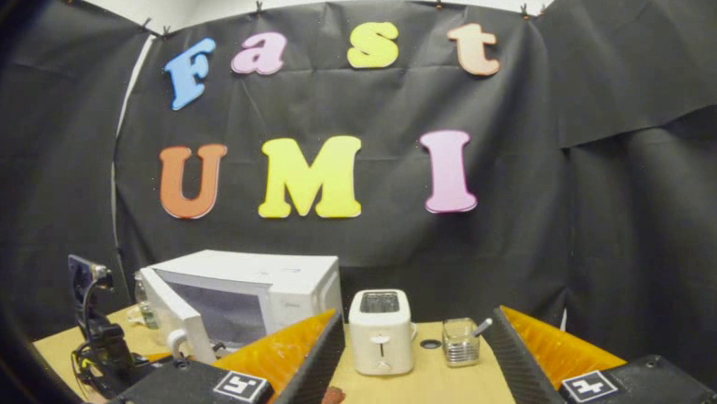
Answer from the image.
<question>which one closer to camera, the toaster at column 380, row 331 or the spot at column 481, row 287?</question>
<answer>The toaster at column 380, row 331.</answer>
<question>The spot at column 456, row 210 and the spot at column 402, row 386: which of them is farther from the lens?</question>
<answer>The spot at column 456, row 210.</answer>
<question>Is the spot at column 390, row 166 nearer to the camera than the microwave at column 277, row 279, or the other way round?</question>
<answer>The microwave at column 277, row 279.</answer>
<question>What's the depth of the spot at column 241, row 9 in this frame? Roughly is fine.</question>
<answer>40 inches.</answer>
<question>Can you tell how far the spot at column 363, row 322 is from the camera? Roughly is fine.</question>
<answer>21 inches.</answer>
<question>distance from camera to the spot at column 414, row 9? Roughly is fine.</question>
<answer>39 inches.</answer>
